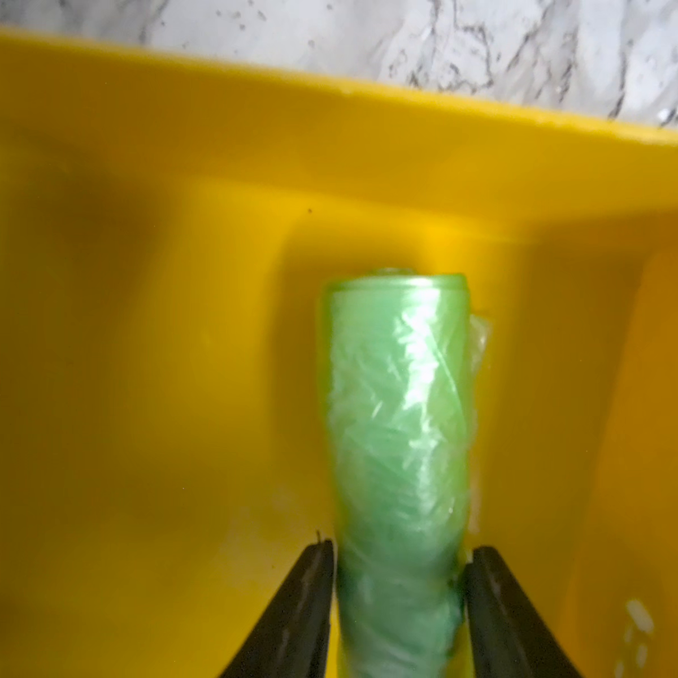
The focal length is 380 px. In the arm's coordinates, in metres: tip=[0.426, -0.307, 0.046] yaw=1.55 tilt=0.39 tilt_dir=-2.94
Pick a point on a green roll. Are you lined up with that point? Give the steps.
Green roll: at (407, 549)
Spot straight below the gripper: (395, 560)
Offset right in the picture ≈ 0.004 m
Offset up in the picture ≈ 0.014 m
Picture right, in the arm's axes = (cos(yaw), sin(yaw)) = (cos(1.55), sin(1.55)) = (0.021, 1.000)
Picture up, in the arm's axes = (-sin(yaw), cos(yaw)) = (-1.000, 0.021)
Move = offset right * picture right + offset up * picture up = 0.004 * (0.021, 1.000) + 0.014 * (-1.000, 0.021) = (-0.014, 0.004) m
Goal = tip + move = (0.426, -0.307) + (-0.014, 0.004) = (0.412, -0.303) m
Distance to move = sqrt((-0.014)^2 + 0.004^2) = 0.015 m
Lined up (within 0.02 m)? 0.015 < 0.02, so yes
